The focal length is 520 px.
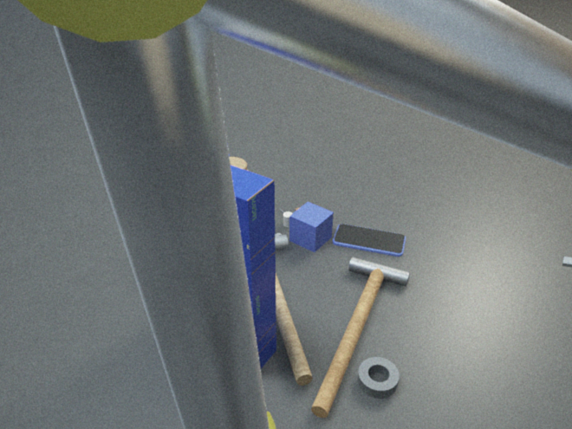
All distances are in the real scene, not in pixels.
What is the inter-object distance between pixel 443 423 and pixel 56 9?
70.2cm

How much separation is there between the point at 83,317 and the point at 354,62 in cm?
75.9

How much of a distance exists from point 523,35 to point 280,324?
634 mm

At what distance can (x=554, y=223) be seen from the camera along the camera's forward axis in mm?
1106

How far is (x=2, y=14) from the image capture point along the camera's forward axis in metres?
2.42

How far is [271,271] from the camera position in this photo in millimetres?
715

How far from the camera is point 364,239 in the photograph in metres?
1.04

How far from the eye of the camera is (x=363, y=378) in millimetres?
756

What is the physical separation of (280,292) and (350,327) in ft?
0.46

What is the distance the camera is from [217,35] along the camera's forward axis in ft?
7.20

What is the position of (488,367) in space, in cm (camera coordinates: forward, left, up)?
(79.2, -31.6, -23.9)

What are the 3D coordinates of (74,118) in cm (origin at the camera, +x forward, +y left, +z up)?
(152.1, 61.1, 27.7)

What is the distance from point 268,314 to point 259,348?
0.186 ft

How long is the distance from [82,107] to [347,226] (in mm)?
843

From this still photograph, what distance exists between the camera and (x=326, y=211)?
3.385 ft

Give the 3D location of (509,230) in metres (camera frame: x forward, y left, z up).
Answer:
(1.082, -0.475, -0.035)

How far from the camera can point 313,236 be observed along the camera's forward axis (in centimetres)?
100.3

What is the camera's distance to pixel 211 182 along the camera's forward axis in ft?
0.99
